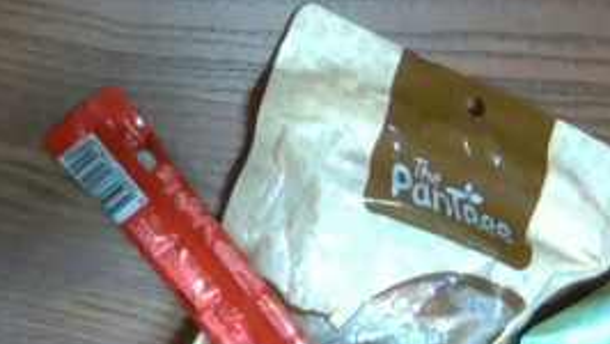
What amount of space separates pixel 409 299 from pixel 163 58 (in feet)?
0.413

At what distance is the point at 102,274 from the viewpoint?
0.273 metres

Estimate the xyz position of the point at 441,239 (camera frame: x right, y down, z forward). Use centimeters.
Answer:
(4.6, 2.4, 27.4)

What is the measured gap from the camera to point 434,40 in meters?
0.288

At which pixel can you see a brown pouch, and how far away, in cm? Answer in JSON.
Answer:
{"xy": [448, 193], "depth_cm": 27.7}

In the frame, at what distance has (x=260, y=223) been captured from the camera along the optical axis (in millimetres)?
267

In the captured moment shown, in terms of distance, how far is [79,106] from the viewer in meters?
0.256

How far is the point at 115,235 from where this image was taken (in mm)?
271

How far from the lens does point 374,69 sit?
0.911 ft

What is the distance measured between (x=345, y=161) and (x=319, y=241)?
2.9cm

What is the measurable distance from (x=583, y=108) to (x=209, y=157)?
14.9cm

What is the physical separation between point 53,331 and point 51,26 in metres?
0.115

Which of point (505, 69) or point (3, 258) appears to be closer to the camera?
point (3, 258)

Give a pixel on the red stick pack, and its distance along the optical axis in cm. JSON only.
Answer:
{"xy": [209, 274], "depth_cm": 26.6}

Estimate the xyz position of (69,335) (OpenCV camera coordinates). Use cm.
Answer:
(-9.0, 6.3, 27.5)

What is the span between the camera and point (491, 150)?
0.289 meters

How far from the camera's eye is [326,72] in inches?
10.69

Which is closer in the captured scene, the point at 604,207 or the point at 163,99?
the point at 163,99

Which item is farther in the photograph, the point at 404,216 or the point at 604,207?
the point at 604,207
